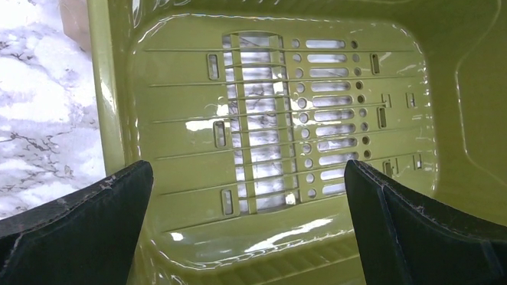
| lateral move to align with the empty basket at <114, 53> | 6.1 centimeters left. |
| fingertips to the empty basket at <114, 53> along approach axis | 4.0 centimeters. |
